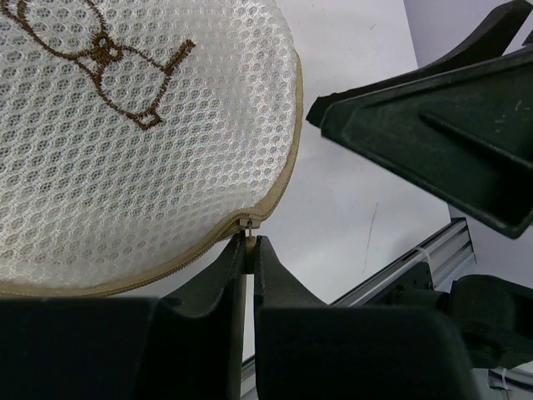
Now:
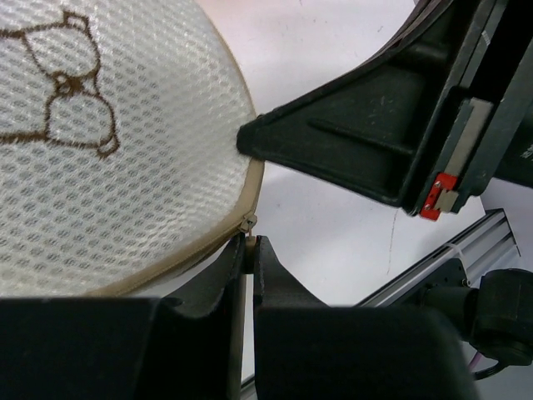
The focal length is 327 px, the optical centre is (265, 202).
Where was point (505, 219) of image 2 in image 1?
[466, 228]
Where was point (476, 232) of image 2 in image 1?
[442, 238]
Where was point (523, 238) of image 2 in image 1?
[480, 247]
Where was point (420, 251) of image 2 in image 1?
[394, 253]
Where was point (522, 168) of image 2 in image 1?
out of view
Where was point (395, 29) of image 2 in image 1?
[386, 29]
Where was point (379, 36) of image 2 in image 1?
[372, 33]
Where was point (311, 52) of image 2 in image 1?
[307, 37]
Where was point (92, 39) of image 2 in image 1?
out of view
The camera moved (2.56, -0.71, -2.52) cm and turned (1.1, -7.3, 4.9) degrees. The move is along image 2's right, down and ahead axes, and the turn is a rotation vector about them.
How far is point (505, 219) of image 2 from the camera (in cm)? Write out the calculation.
In image 1: (466, 228)
Lens distortion: small
Corrected for the turn = (466, 228) rotated by (-1.1, 7.3, -4.9) degrees = (531, 216)
Disparity in x = 531 - 505 = 26 px
Pixels from centre = 531 - 265 = 266 px
Depth = (focal length * move right - pixels from centre * move ahead) / disparity = (327 * 2.56 - 266 * (-2.52)) / 26 = (837.12 - (-670.32)) / 26 = 1507.44 / 26 = 58.0 cm
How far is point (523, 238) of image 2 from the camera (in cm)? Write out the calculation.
In image 1: (480, 247)
Lens distortion: small
Corrected for the turn = (480, 247) rotated by (-1.1, 7.3, -4.9) degrees = (550, 236)
Disparity in x = 550 - 523 = 27 px
Pixels from centre = 550 - 265 = 285 px
Depth = (focal length * move right - pixels from centre * move ahead) / disparity = (327 * 2.56 - 285 * (-2.52)) / 27 = (837.12 - (-718.2)) / 27 = 1555.32 / 27 = 57.6 cm
